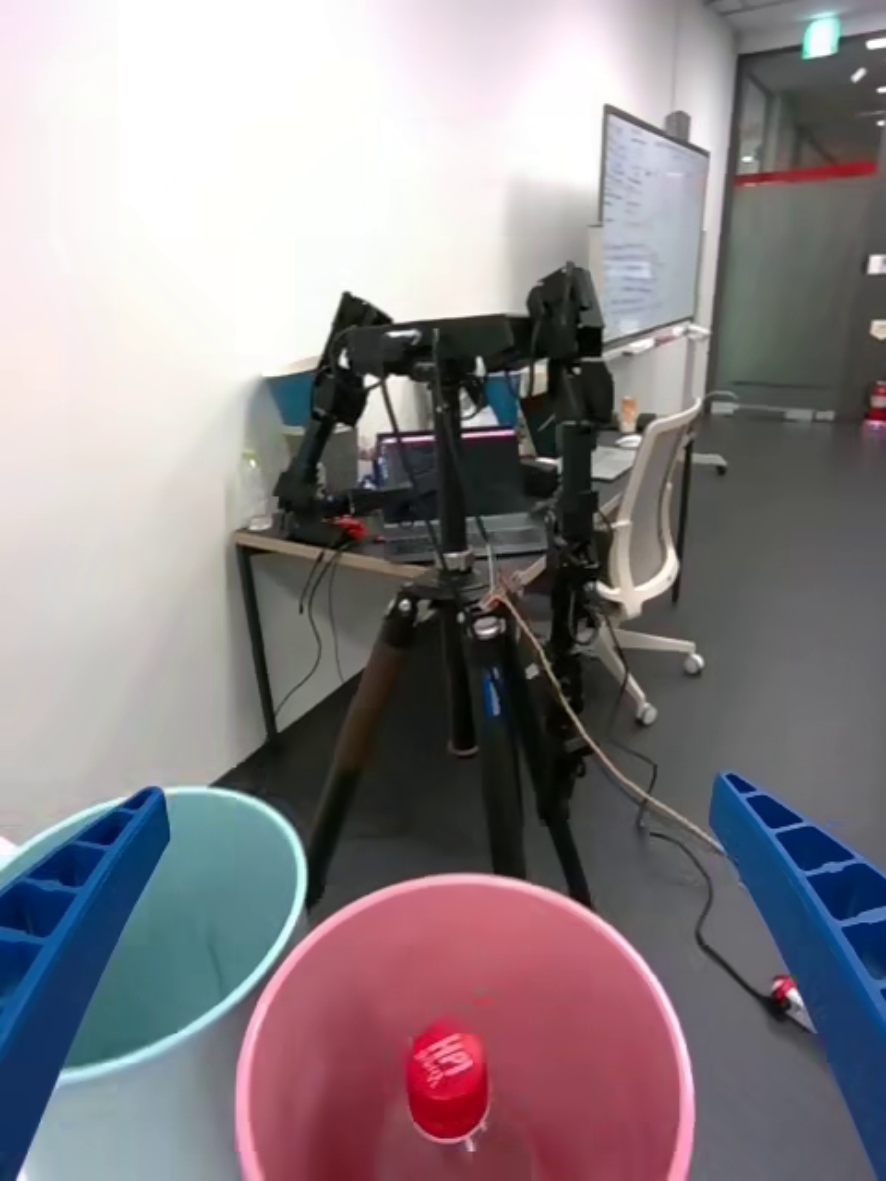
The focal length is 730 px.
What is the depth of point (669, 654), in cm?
258.1
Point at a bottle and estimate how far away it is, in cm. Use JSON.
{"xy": [253, 506], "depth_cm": 189.6}
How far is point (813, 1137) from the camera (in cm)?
115.3
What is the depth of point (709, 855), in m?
1.72
